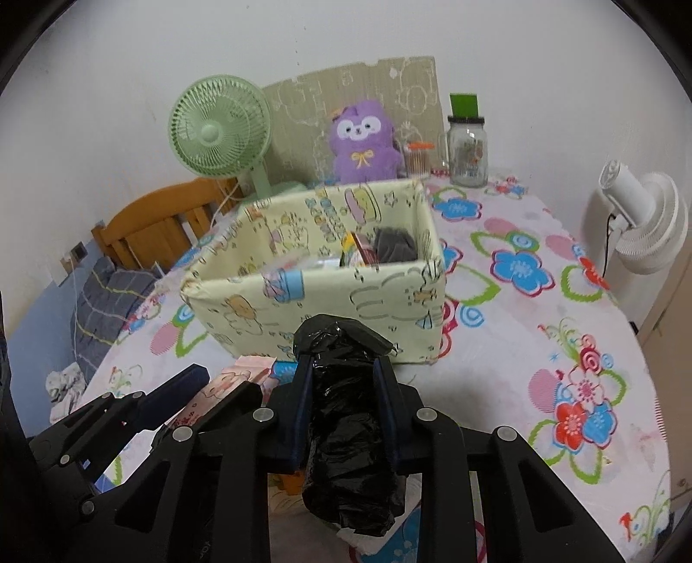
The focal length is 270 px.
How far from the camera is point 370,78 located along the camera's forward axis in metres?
0.440

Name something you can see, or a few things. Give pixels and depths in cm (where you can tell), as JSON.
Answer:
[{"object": "white fan", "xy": [644, 221]}, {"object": "floral tablecloth", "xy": [519, 312], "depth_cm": 21.4}, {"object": "wipes pack", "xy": [233, 381]}, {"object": "dark cloth", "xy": [391, 247], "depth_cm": 22.1}]

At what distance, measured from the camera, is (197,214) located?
0.728 meters

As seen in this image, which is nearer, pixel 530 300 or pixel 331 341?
pixel 331 341

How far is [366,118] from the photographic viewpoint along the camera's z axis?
455 mm

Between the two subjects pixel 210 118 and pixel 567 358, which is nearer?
pixel 567 358

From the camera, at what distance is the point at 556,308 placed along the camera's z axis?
20.4 centimetres

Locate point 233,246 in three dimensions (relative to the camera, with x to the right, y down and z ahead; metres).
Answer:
(-0.112, -0.051, 0.250)

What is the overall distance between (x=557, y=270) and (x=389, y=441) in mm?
301

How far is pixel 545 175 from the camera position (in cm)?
48.1

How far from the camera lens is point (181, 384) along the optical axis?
126mm

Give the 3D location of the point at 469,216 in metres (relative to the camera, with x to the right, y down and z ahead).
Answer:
(0.190, -0.122, 0.359)

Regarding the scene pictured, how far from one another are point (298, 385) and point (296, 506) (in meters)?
0.096

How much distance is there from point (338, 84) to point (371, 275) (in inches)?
22.12

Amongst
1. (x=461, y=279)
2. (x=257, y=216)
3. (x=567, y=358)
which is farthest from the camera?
(x=257, y=216)

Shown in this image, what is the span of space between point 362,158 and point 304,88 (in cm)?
25.5

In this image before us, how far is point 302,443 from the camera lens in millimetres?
74

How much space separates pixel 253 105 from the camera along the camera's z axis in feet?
1.159
